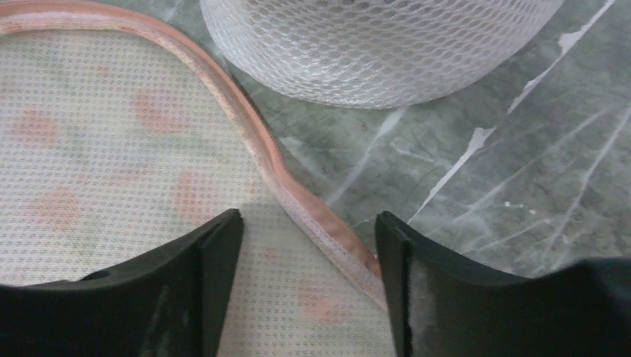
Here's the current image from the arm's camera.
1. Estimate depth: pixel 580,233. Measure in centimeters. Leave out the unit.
15.8
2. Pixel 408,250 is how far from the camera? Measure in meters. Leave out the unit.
0.094
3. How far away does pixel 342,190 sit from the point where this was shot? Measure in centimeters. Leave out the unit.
15.6
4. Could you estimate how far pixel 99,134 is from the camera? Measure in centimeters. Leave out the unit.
15.4
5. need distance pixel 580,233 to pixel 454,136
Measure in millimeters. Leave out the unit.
79
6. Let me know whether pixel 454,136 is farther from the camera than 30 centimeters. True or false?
False
